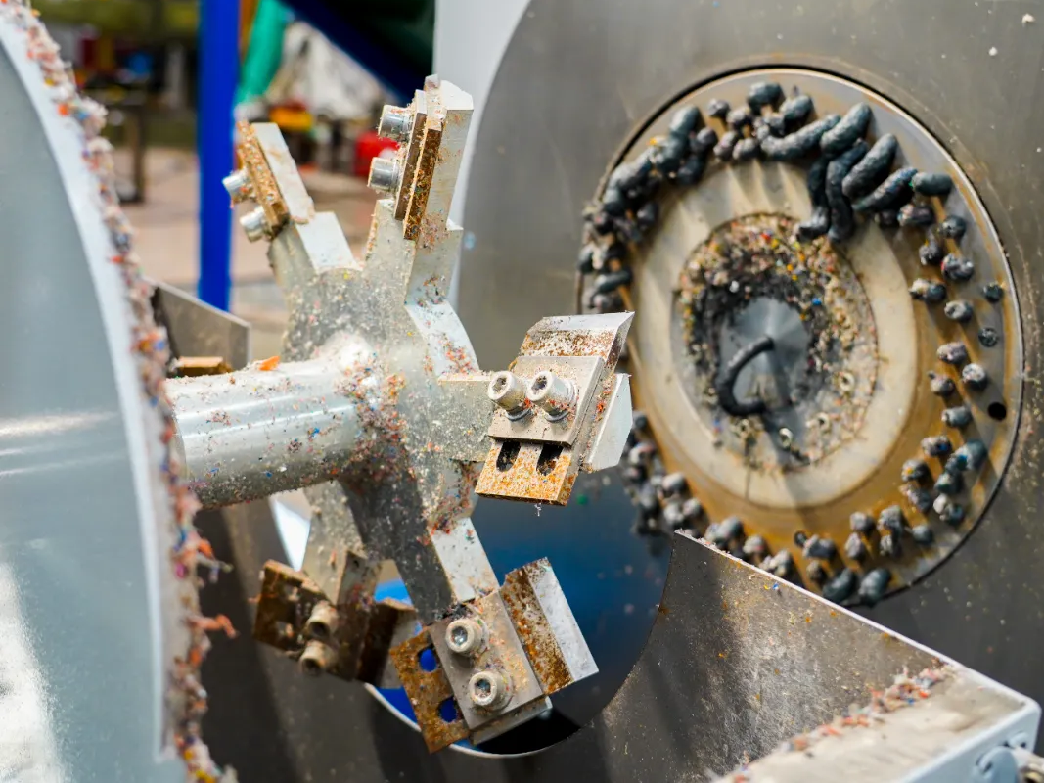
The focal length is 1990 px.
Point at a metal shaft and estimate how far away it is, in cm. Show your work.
Pixel: (268, 427)
Edges: (178, 450), (374, 385)
Size in the image = sqrt((374 - 178)^2 + (450 - 385)^2) = 206 px
Actual size: about 7.5 cm
Distance = focal length * actual size / size in the image = 1990 * 7.5 / 206 = 72.5 cm
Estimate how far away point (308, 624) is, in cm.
79.4
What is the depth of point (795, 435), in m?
0.849
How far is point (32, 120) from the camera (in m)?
0.561
